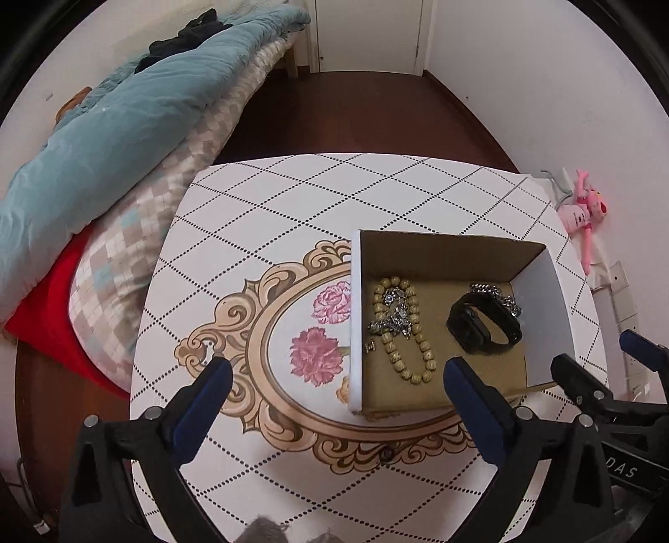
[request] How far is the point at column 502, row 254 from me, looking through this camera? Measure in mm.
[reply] 187 millimetres.
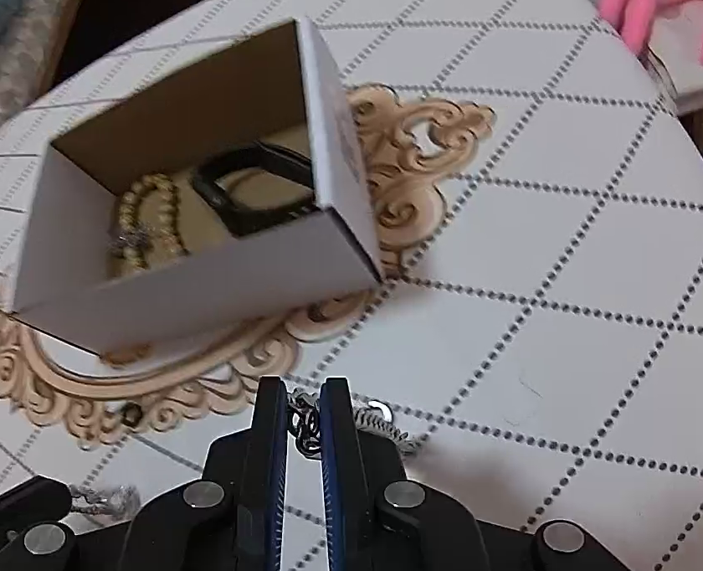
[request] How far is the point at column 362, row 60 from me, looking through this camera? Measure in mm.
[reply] 300 millimetres.
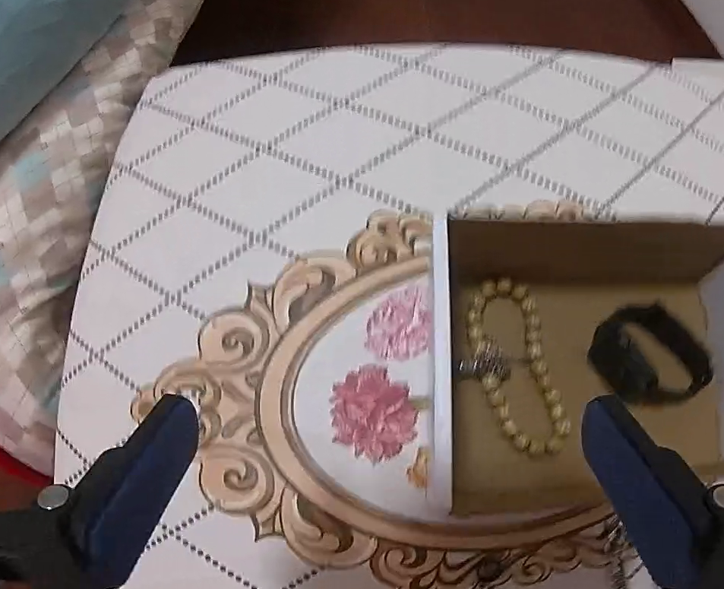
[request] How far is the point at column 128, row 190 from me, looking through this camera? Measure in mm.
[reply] 295 millimetres.
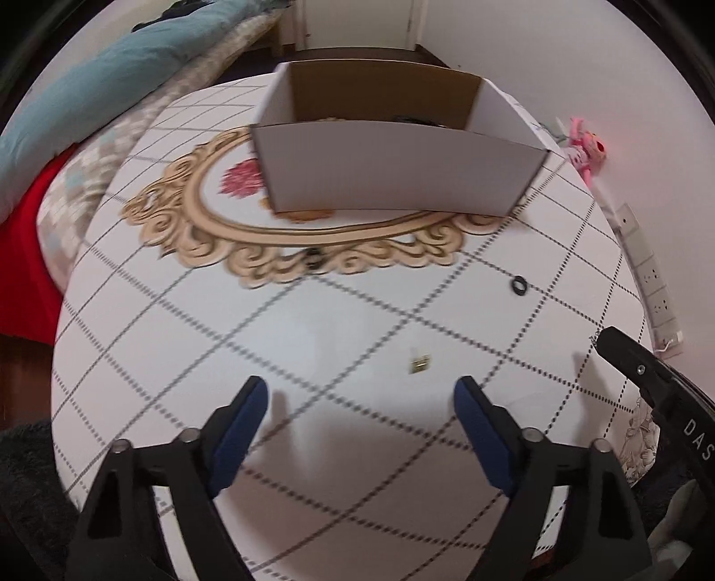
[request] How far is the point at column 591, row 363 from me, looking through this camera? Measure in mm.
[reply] 144 millimetres.
